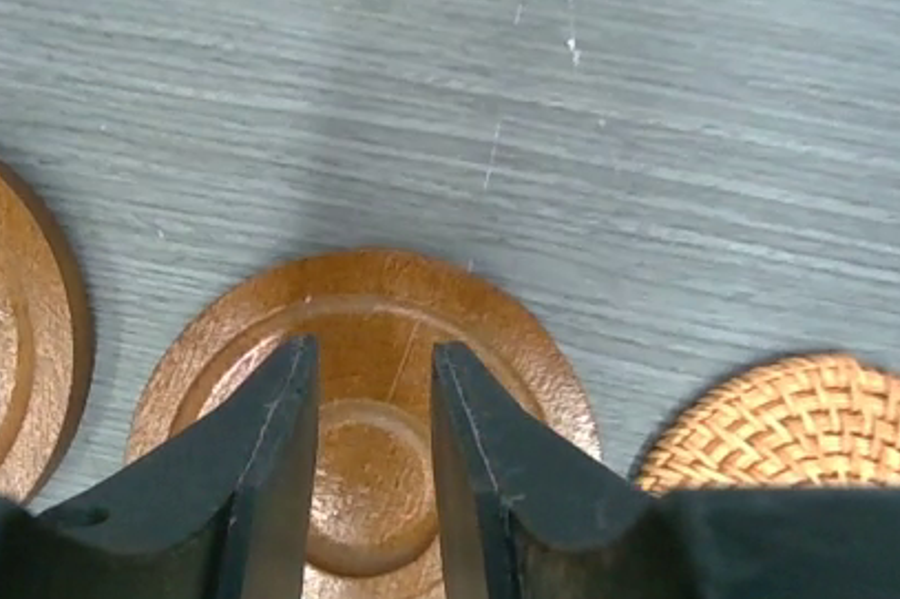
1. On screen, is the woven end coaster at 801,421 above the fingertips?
nope
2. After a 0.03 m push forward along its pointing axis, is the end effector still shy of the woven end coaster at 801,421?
nope
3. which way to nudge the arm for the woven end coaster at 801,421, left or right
right
